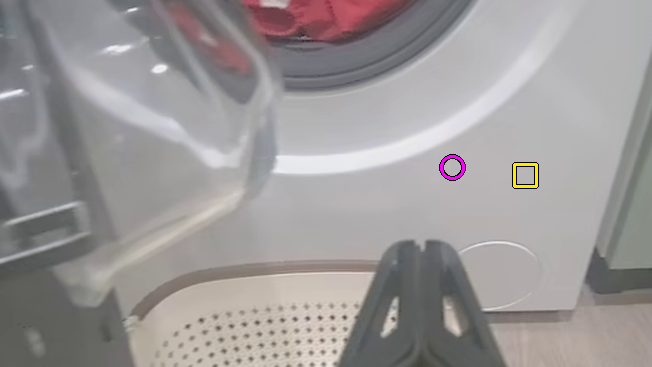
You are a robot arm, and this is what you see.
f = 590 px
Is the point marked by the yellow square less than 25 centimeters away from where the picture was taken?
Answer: no
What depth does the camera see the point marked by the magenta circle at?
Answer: 58.2 centimeters
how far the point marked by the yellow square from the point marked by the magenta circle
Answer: 7.5 centimeters
